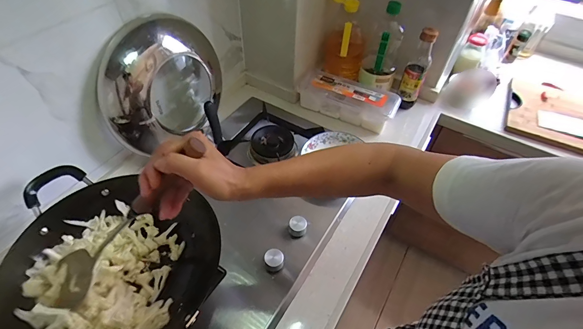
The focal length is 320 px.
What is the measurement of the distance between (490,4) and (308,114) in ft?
1.958

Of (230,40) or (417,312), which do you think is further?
(417,312)

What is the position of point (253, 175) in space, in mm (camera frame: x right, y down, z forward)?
(-44, 13, 375)

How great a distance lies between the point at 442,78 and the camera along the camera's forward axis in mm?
1048

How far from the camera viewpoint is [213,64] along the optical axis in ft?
2.662

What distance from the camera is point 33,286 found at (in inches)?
18.94

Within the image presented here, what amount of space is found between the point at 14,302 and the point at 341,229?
561 mm

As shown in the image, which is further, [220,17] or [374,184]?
[220,17]

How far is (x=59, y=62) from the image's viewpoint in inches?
21.86

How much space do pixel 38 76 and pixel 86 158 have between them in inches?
6.59

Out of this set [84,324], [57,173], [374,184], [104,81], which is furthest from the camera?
[104,81]

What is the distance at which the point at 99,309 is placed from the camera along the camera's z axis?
47.2 centimetres

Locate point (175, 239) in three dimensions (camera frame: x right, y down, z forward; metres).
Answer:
(-0.211, 0.137, 0.588)

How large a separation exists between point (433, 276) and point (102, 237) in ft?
4.685

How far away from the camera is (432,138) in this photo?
94.5 centimetres

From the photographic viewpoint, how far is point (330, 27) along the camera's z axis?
1.077m

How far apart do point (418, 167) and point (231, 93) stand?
77.5cm

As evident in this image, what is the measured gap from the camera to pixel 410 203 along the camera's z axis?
411mm

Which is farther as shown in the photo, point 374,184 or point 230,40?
point 230,40

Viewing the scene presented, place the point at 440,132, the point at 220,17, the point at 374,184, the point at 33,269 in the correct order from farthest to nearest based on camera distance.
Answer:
the point at 440,132 > the point at 220,17 > the point at 33,269 > the point at 374,184

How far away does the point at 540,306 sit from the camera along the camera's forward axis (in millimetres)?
226

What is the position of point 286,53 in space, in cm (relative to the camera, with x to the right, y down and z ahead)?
(-2.2, -48.9, 141.8)

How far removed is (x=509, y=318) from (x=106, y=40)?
72.3 cm
